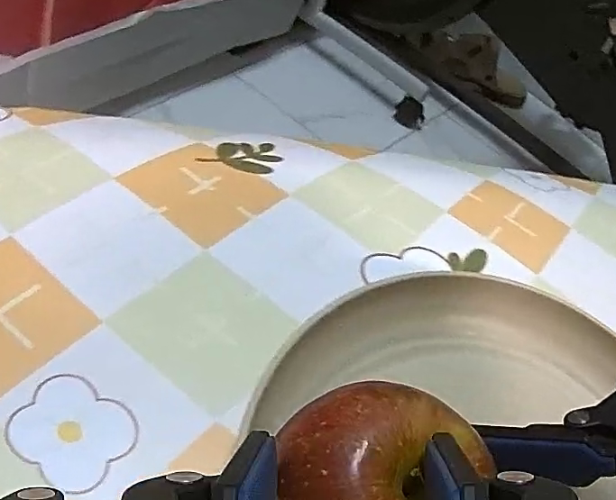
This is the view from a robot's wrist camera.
the spot at (51,46) observed depth (centimetres)	78.6
distance from the spot at (8,95) to the spot at (392,328) (centimetres)	71.6
the spot at (252,475) range from camera (centimetres)	12.2
the spot at (8,95) or the spot at (519,366) farther away	spot at (8,95)
distance camera to the spot at (92,270) (centimetres)	25.0
the spot at (392,328) depth (centimetres)	24.6
distance from camera to the spot at (313,293) (centimetres)	27.2
